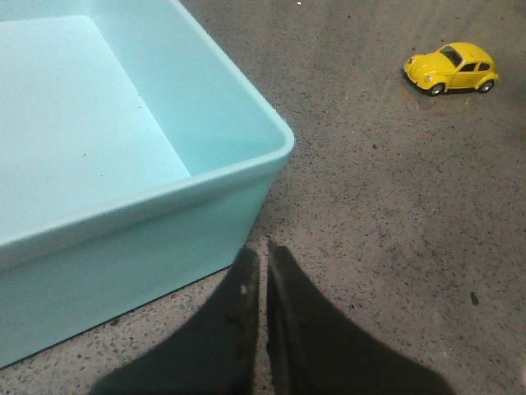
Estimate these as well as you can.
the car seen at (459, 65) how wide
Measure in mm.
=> 49 mm
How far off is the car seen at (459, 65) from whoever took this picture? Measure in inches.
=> 16.3 in
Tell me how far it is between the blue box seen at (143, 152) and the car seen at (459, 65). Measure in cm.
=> 32.5 cm
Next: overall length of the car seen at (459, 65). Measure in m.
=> 0.092 m
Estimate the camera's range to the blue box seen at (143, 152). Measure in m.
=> 0.284 m
